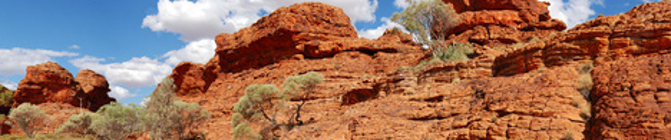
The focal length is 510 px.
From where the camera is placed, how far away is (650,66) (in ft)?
37.6

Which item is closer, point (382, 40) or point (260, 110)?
point (260, 110)

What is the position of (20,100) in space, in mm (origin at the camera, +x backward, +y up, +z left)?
(-49593, -2941, 28601)

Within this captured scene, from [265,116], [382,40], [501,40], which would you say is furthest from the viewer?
[382,40]

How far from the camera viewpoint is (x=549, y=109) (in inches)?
458

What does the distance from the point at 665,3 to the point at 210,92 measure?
34.8 meters

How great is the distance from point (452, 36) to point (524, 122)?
73.0 feet

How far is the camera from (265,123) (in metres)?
24.8

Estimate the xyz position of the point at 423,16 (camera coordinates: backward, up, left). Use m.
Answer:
(-33.96, 3.54, -6.00)

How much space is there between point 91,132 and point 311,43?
683 inches

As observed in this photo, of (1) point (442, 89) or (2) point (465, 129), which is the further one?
(1) point (442, 89)

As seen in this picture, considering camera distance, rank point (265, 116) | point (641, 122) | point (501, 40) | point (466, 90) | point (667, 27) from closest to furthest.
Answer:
point (641, 122), point (667, 27), point (466, 90), point (265, 116), point (501, 40)

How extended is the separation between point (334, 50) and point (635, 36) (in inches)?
1003

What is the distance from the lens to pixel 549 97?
39.6 ft

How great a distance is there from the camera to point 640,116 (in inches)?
383

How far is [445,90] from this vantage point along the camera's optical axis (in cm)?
1589

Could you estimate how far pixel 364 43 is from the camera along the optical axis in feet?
121

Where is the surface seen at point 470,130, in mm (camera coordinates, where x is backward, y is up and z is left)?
(-12296, -1498, -3366)

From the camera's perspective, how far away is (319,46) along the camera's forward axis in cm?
3745

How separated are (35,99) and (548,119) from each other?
50.0 metres

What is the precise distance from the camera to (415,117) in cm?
1485

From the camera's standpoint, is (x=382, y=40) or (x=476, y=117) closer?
(x=476, y=117)

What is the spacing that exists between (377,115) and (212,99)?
86.6 feet
